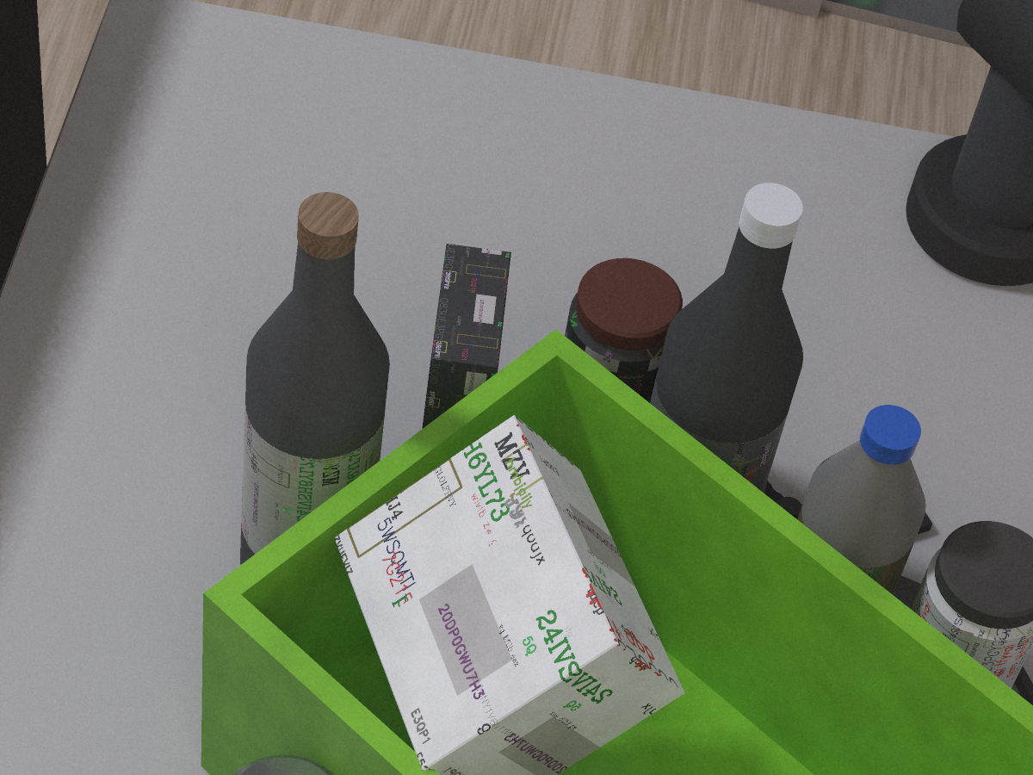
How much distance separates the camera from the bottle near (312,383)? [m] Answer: about 1.28 metres
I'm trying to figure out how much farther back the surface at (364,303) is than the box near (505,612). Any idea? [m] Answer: about 0.39 metres
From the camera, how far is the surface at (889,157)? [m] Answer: about 1.72 metres
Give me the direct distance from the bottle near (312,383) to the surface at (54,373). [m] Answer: about 0.30 metres
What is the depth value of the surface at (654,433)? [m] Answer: about 1.33 metres
